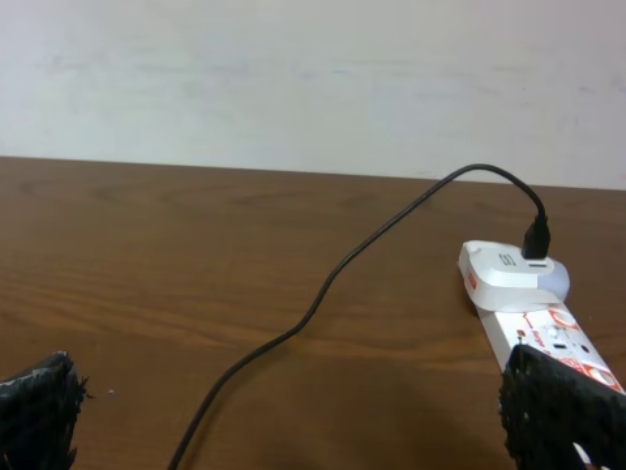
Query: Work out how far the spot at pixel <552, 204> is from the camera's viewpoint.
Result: 0.56 metres.
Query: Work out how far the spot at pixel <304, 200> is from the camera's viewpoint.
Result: 0.55 metres.
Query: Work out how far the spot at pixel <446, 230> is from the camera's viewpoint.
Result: 0.49 metres.
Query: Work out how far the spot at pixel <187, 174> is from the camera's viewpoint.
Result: 0.60 metres.
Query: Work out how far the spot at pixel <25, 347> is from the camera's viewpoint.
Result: 0.31 metres.
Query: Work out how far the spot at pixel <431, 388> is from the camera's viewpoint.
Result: 0.30 metres.
